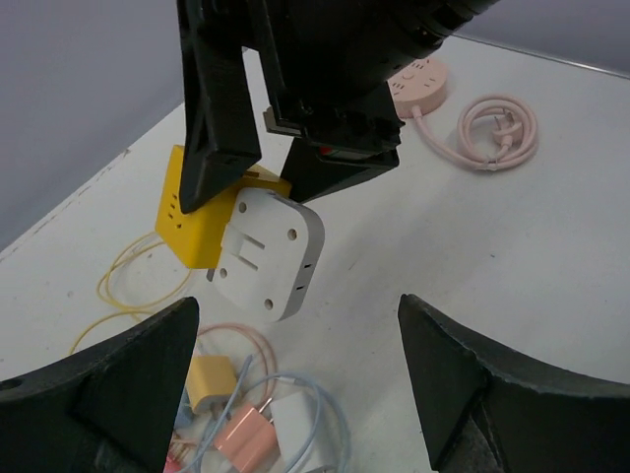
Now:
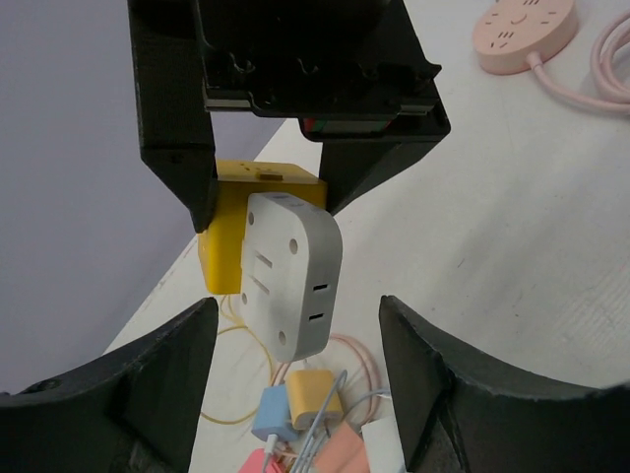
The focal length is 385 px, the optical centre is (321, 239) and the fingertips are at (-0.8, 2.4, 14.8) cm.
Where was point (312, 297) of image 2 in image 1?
[301, 273]
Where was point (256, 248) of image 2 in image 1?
[245, 232]
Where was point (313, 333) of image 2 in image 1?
[295, 301]
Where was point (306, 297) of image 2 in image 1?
[299, 273]
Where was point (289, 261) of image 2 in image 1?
[286, 245]
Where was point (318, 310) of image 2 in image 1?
[301, 283]
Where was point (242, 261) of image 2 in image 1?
[224, 241]
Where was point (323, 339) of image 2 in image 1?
[297, 306]
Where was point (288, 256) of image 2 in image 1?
[285, 241]
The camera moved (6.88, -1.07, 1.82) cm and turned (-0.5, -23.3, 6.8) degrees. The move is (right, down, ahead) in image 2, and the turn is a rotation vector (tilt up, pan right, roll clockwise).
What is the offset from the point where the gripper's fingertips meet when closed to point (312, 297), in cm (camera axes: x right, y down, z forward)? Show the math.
In image 1: (301, 273)
Lens distortion: small
Without the rotation = (301, 273) rotated by (0.5, 23.3, -6.8) degrees = (468, 264)
Shift in x = 468 - 312 = 156 px
Pixels from centre = 468 - 321 = 147 px
Depth = (focal length * move right - pixels from centre * move ahead) / shift = (385 * 6.88 - 147 * 1.82) / 156 = (2648.8 - 267.54) / 156 = 2381.26 / 156 = 15.3 cm
Right of the camera = (x - centre x) * depth / focal length = (312 - 321) * 15.3 / 385 = -0.4 cm
Down from the camera = (y - centre y) * depth / focal length = (297 - 239) * 15.3 / 385 = 2.3 cm
Offset = (right, down, depth) - fingertips = (-0.4, 2.3, 15.3) - (-0.8, 2.4, 14.8) = (0.4, -0.1, 0.5) cm
Between the fingers? yes
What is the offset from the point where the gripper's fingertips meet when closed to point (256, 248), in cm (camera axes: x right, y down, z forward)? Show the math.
In image 1: (245, 232)
Lens distortion: small
Without the rotation = (245, 232) rotated by (0.5, 23.3, -6.8) degrees = (403, 228)
Shift in x = 403 - 256 = 147 px
Pixels from centre = 403 - 321 = 82 px
Depth = (focal length * move right - pixels from centre * move ahead) / shift = (385 * 6.88 - 82 * 1.82) / 147 = (2648.8 - 149.24) / 147 = 2499.56 / 147 = 17.0 cm
Right of the camera = (x - centre x) * depth / focal length = (256 - 321) * 17.0 / 385 = -2.9 cm
Down from the camera = (y - centre y) * depth / focal length = (248 - 239) * 17.0 / 385 = 0.4 cm
Offset = (right, down, depth) - fingertips = (-2.9, 0.4, 17.0) - (-0.8, 2.4, 14.8) = (-2.1, -2.0, 2.2) cm
Between the fingers? no
